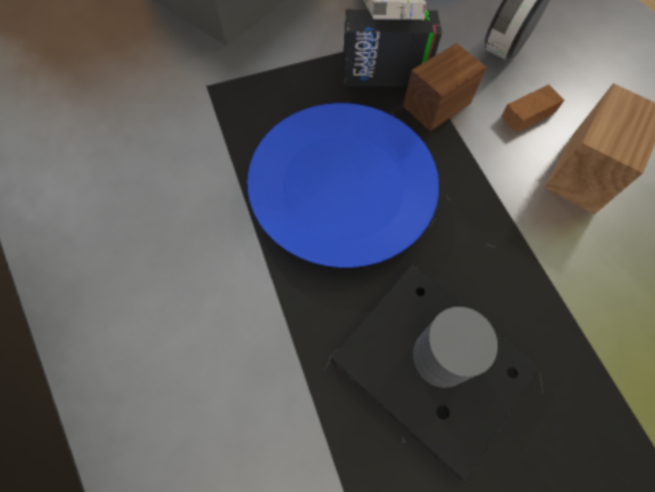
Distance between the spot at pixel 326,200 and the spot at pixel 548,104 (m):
0.256
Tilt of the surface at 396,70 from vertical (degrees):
0
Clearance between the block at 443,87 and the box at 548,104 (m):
0.034
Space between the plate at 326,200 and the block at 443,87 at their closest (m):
0.027
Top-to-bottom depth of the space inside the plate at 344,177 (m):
0.014
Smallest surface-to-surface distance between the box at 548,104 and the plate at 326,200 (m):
0.105
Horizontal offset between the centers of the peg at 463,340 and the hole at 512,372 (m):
0.056
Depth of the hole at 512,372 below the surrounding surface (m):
0.006
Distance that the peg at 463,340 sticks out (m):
0.061
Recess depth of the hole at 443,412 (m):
0.009
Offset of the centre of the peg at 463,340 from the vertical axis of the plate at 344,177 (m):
0.178
